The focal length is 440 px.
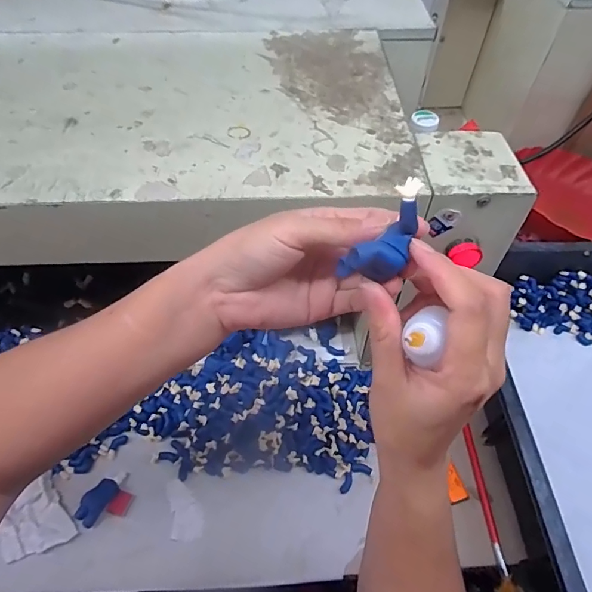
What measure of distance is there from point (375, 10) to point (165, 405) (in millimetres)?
551

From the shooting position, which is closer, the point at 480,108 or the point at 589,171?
the point at 589,171

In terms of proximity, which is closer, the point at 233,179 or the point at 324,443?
the point at 233,179

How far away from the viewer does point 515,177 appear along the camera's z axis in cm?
35.8

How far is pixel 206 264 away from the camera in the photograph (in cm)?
24.0

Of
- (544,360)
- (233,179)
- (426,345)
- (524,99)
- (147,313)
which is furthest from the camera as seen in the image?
(524,99)

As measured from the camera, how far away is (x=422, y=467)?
0.785 feet

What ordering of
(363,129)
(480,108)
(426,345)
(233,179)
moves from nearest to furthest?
1. (426,345)
2. (233,179)
3. (363,129)
4. (480,108)

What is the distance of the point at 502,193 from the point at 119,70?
383mm

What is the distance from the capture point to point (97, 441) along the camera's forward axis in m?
0.495

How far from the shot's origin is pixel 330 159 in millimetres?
365

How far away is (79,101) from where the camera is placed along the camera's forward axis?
0.413 meters

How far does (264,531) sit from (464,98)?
88.1 centimetres

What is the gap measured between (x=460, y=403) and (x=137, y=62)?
451 millimetres

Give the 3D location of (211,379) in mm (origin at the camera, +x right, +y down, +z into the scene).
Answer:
(-98, 97, 513)

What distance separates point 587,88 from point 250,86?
57.4cm

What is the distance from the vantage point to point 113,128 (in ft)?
1.263

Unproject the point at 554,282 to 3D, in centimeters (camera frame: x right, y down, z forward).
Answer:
(34.8, -1.8, 59.7)

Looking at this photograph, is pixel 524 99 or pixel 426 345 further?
pixel 524 99

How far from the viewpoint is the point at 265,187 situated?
1.135 ft

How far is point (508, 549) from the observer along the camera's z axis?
0.438m

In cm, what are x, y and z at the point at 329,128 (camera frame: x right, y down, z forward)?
(2.9, -14.8, 39.1)

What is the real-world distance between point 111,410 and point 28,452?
0.054m
